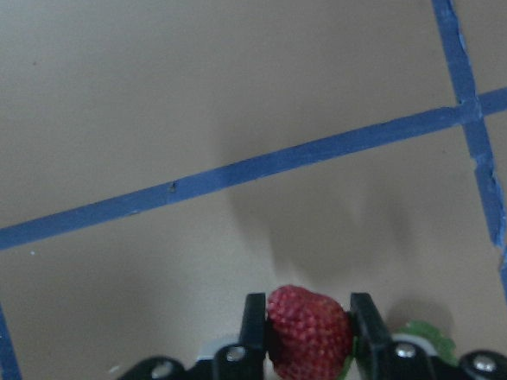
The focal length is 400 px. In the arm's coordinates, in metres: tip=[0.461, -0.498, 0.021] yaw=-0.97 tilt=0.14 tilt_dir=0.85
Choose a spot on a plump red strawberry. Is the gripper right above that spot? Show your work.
Plump red strawberry: at (308, 336)
Where the gripper would land: (308, 318)
Gap right in the picture ≈ -0.001 m
Gap up in the picture ≈ -0.001 m
Picture right, in the arm's axes = (cos(yaw), sin(yaw)) = (cos(-0.97), sin(-0.97)) = (0.565, -0.825)
Picture up, in the arm's axes = (-sin(yaw), cos(yaw)) = (0.825, 0.565)
Move = gap right * picture right + gap up * picture up = -0.001 * (0.565, -0.825) + (-0.001) * (0.825, 0.565) = (-0.001, 0.000) m
Goal = tip + move = (0.461, -0.498) + (-0.001, 0.000) = (0.460, -0.498) m
Length of the move = sqrt((-0.001)^2 + 0.000^2) = 0.001 m
Lined up (within 0.02 m)? 0.001 < 0.02, so yes
